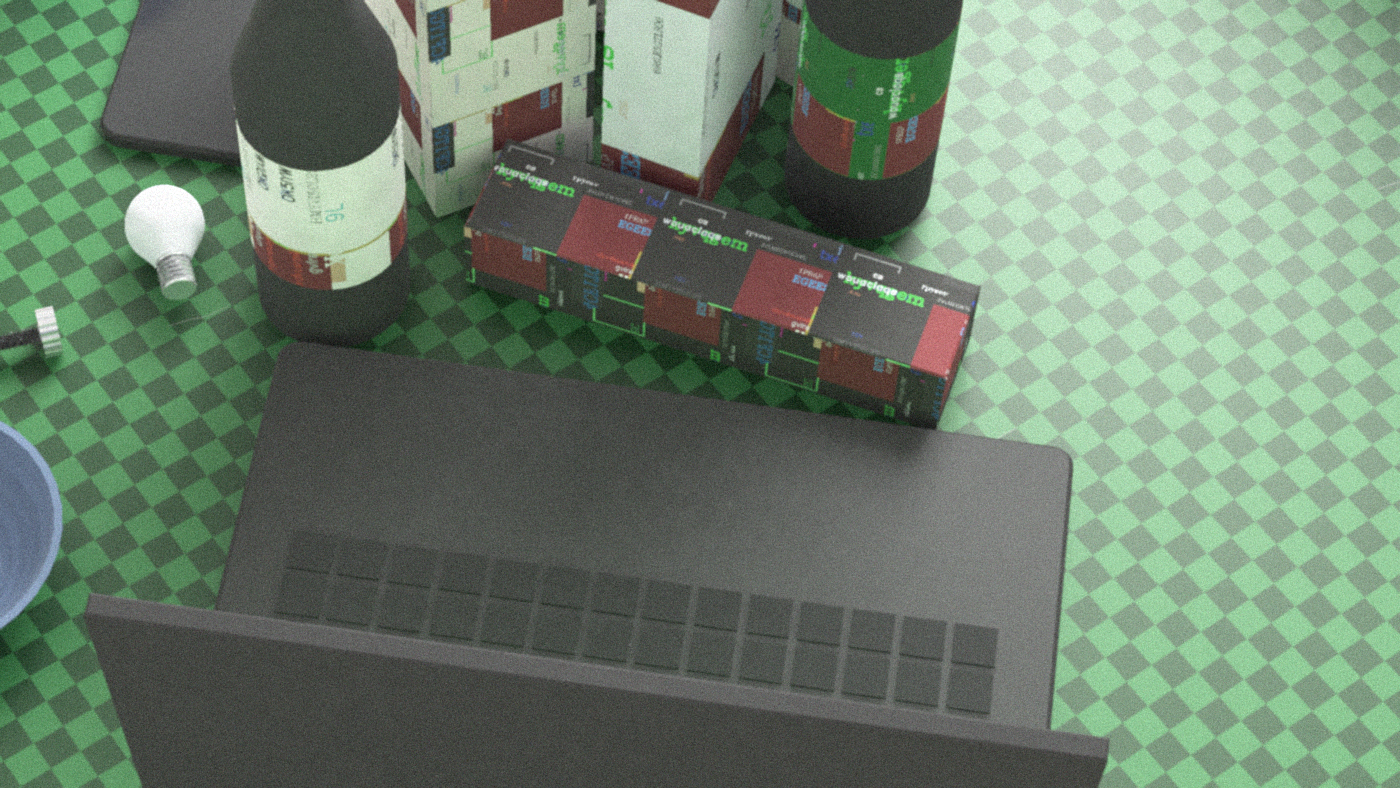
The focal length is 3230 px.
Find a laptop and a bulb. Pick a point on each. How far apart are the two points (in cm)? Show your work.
Laptop: at (610, 581), depth ≈ 119.1 cm
Bulb: at (167, 236), depth ≈ 125.1 cm
Offset in the image plane ≈ 21.7 cm
Depth offset = 125.1 - 119.1 = 6.0 cm
Total distance = √(offset in the image plane² + depth offset²) = √(21.7² + 6.0²) = 22.5 cm
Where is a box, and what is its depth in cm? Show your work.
Position in the image: (720, 283)
Edges: (474, 207), (961, 359)
Apparent size = √((961 - 474)² + (359 - 207)²) = 510 px
Actual size ≈ 19.7 cm
Depth = focal length · actual size / apparent size = 3230 · 19.7 / 510 = 124.8 cm
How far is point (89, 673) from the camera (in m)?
1.176
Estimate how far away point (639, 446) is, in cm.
122.4
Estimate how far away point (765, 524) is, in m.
1.208
